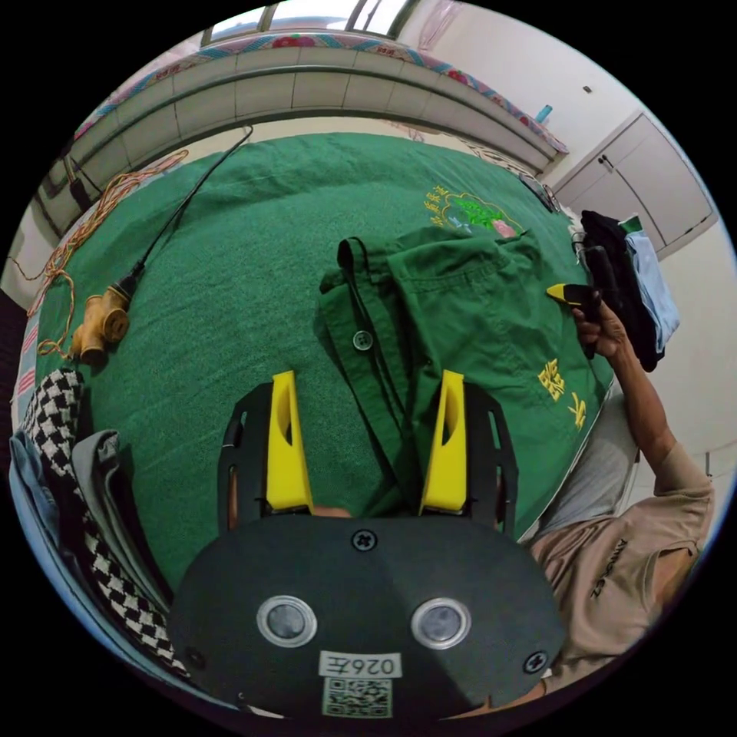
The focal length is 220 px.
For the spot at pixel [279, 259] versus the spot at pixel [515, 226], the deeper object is the spot at pixel [515, 226].
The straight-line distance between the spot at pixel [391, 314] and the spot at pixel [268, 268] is 14 centimeters.
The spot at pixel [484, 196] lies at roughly 35 centimeters from the camera.
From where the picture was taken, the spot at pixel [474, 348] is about 20 centimeters away.
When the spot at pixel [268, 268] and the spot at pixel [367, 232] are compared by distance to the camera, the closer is the spot at pixel [268, 268].
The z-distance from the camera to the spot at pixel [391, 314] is 18 centimeters.
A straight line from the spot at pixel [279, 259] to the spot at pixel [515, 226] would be 51 centimeters long.
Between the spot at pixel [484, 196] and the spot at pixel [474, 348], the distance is 44 centimeters.
